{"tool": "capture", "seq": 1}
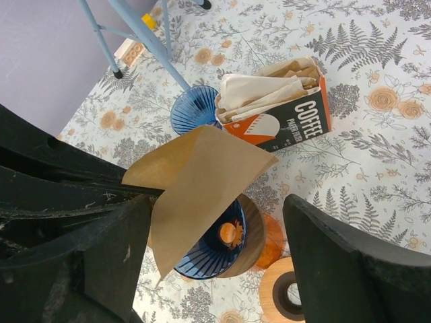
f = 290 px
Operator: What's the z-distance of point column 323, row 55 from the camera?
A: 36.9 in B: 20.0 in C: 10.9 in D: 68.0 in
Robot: B
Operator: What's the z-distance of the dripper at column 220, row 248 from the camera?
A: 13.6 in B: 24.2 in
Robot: A
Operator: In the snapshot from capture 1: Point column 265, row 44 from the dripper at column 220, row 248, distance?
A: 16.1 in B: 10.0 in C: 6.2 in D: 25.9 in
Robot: A
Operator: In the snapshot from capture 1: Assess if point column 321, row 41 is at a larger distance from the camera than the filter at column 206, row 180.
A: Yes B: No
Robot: A
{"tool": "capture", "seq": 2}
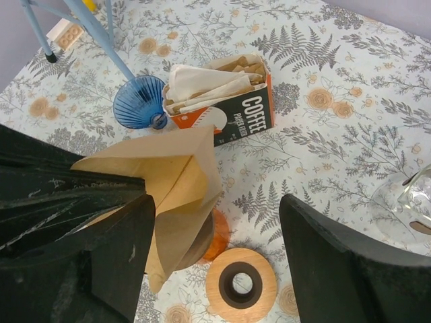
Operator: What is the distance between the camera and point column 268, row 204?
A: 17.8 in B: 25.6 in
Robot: A
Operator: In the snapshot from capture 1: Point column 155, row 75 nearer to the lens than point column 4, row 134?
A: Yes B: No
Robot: B
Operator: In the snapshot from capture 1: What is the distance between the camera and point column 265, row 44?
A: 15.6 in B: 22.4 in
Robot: B
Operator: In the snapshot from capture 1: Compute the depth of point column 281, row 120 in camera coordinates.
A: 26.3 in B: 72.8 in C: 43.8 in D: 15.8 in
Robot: D
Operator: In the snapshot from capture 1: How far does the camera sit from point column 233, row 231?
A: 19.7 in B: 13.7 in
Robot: B
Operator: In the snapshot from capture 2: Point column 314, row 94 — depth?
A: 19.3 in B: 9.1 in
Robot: A
